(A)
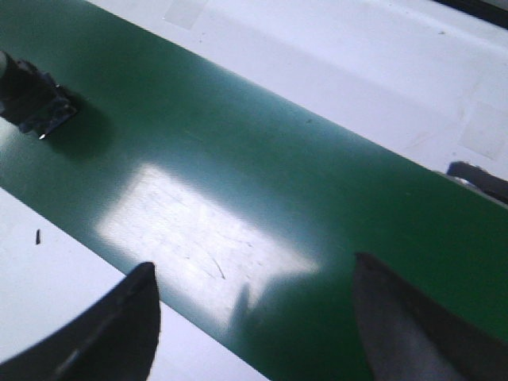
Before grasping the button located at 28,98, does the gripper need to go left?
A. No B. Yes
B
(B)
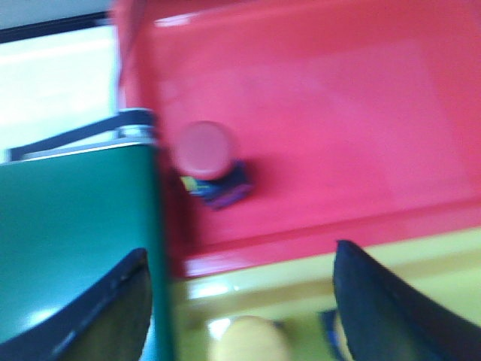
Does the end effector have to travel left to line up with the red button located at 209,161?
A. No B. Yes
B
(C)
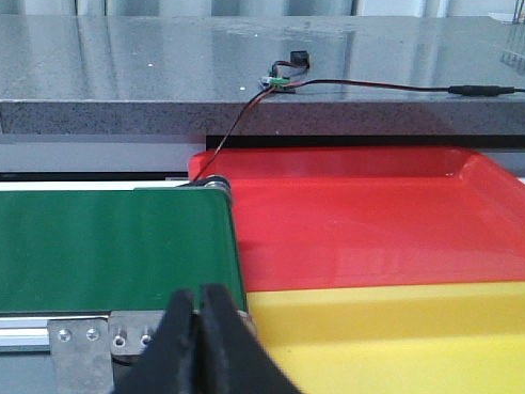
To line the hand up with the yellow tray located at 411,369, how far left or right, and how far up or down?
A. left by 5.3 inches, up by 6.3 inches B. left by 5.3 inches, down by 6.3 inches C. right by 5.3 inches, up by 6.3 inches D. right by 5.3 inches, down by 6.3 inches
D
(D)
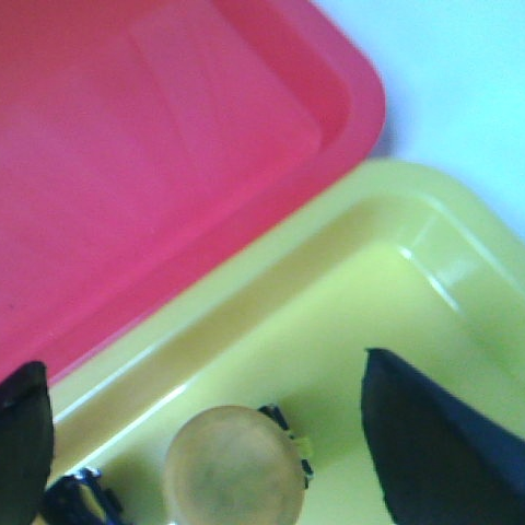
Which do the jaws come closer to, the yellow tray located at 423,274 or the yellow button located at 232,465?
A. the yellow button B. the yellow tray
A
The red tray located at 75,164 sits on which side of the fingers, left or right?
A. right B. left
B
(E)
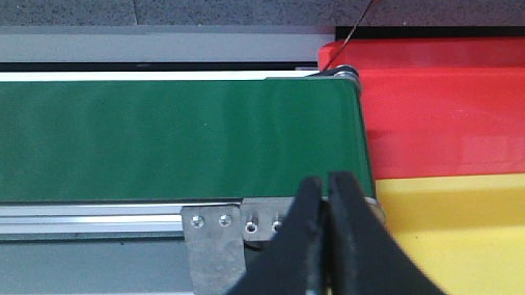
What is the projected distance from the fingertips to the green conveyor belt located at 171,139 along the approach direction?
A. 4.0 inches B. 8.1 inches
B
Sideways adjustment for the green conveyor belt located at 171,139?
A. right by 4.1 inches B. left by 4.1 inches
B
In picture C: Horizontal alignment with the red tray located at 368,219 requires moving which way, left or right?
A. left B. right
B
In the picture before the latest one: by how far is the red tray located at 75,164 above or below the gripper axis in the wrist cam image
Up by 0.6 inches.
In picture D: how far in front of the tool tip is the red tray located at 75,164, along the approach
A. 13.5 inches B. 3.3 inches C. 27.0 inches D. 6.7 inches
D
